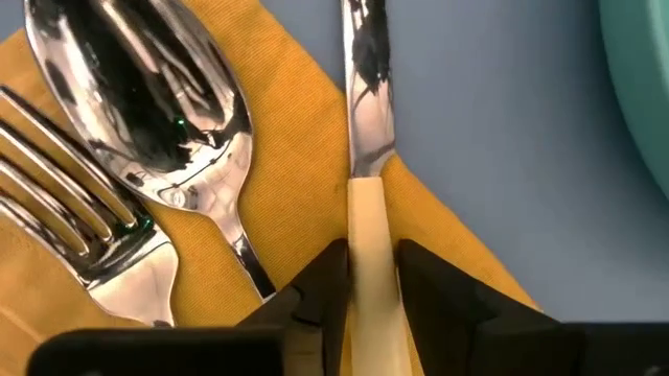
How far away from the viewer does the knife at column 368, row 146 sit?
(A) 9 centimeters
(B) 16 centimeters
(A) 9 centimeters
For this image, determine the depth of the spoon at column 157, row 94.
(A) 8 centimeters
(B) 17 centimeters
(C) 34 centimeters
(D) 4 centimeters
(A) 8 centimeters
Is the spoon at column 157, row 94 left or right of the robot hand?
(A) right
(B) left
(B) left
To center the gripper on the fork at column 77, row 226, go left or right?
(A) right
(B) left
(B) left
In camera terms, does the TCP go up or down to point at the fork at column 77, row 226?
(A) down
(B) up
(B) up
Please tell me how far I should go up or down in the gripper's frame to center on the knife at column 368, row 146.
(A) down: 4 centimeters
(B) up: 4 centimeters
(B) up: 4 centimeters
